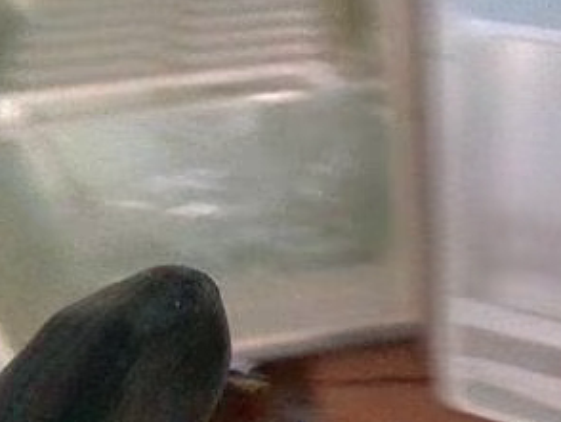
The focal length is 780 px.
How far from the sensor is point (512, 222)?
597 millimetres

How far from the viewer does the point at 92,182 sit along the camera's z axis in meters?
0.82

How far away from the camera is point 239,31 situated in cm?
78.4

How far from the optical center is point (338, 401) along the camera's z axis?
0.80 m

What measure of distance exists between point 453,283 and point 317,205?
0.28 m

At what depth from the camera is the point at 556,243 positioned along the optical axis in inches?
23.11

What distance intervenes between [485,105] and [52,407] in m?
0.47

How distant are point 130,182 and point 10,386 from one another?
750 millimetres

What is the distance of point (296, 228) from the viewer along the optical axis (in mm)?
835

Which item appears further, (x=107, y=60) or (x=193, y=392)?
(x=107, y=60)

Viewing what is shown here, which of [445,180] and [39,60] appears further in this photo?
[39,60]

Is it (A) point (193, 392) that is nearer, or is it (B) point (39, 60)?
(A) point (193, 392)

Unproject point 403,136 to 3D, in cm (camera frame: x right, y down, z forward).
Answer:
(9.8, -5.9, 62.0)

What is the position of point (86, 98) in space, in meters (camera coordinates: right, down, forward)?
(-0.165, -0.096, 0.726)

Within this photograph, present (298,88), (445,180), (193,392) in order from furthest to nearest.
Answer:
(298,88)
(445,180)
(193,392)

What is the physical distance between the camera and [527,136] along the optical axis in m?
0.55

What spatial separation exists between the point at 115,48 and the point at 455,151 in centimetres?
42.0

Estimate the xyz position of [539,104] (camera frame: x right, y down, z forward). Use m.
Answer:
(0.179, -0.075, 0.528)

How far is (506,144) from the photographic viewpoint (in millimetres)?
556

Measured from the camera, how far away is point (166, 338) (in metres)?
0.08

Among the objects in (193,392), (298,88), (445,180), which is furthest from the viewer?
(298,88)
